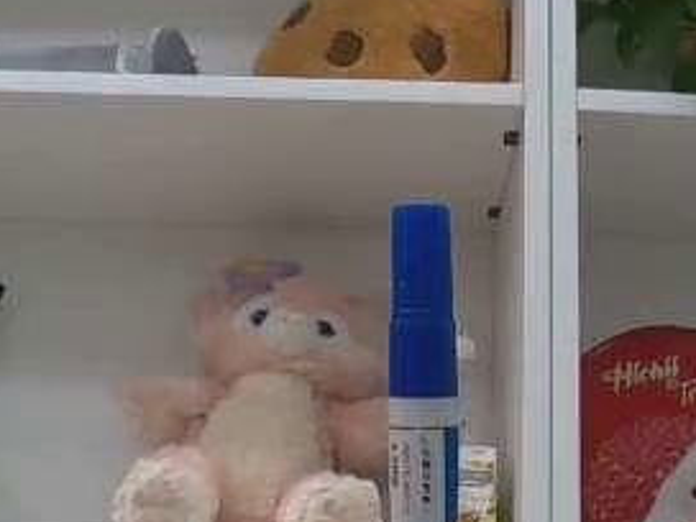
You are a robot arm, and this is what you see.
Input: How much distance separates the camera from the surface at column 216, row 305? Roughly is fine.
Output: about 815mm
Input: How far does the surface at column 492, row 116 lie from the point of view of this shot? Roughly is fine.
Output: about 707mm
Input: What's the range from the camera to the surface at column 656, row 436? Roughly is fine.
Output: about 753mm
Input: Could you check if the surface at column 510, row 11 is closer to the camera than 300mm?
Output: no
